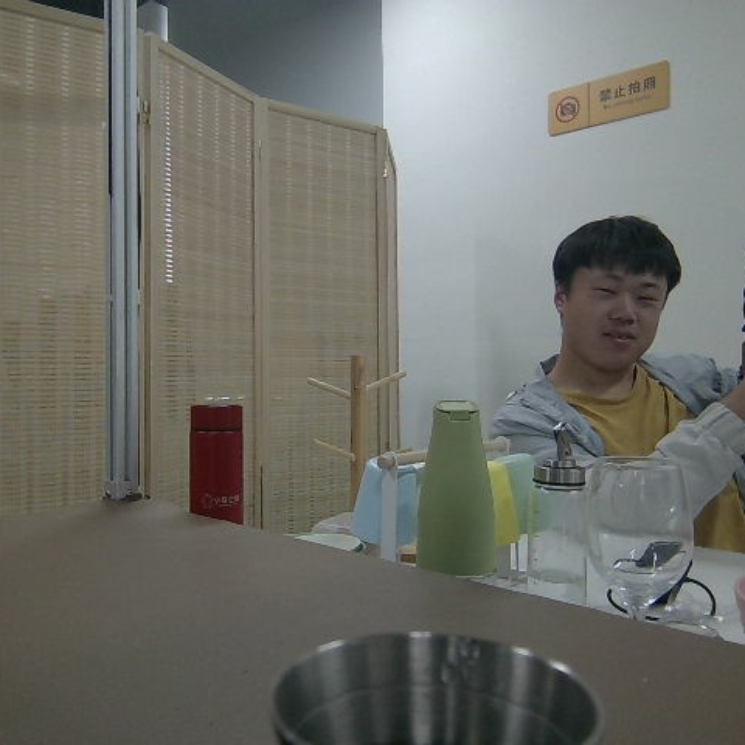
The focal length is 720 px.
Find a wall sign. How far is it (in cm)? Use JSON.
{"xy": [638, 92], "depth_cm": 230.2}
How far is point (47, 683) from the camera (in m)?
0.378
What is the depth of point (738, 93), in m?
2.107
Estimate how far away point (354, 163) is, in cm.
195.7
